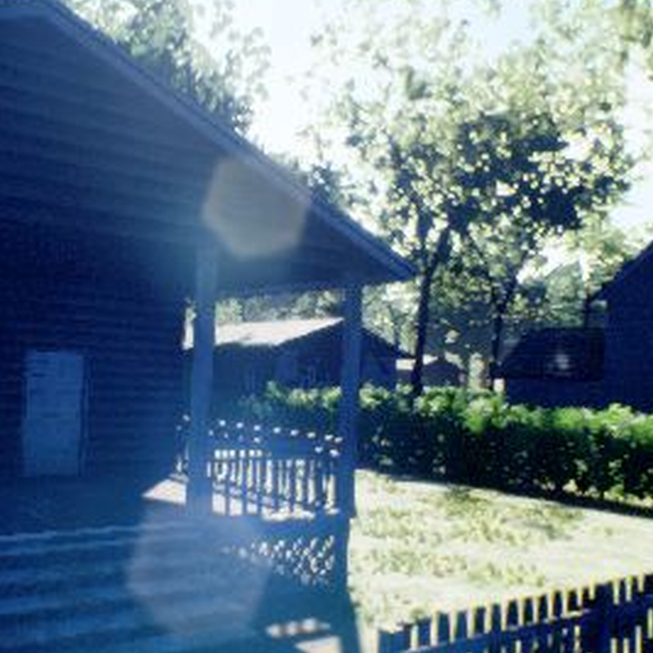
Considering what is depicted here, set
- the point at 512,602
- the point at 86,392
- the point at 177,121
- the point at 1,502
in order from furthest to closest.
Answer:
the point at 86,392
the point at 1,502
the point at 177,121
the point at 512,602

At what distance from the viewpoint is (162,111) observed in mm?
9194

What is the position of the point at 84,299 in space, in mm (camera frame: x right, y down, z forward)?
(-4438, -480, 13799)

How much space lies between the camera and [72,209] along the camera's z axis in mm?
8546

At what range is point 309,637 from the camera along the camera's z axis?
875 cm

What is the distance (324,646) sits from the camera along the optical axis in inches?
333

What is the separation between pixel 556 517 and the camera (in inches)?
723

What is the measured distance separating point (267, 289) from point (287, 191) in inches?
159

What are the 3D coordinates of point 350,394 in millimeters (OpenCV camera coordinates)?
(290, 992, 11248)

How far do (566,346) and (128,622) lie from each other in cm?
3325

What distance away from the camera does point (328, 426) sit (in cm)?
2919

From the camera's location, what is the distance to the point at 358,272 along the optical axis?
1136cm

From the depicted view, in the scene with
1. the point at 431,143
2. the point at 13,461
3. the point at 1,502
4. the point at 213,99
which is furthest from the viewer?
the point at 431,143

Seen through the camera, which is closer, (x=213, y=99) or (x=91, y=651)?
(x=91, y=651)

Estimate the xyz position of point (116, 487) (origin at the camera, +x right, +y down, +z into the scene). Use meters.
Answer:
(-3.47, 2.65, 12.36)

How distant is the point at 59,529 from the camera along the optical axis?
8933mm

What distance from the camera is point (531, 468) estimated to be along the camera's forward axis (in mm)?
22967

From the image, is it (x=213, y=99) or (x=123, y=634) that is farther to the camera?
(x=213, y=99)

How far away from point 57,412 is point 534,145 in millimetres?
46525

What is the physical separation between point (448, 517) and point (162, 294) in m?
7.94

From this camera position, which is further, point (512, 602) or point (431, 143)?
point (431, 143)

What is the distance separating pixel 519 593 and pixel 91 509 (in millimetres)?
6156

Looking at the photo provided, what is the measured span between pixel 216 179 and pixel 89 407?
5949 mm
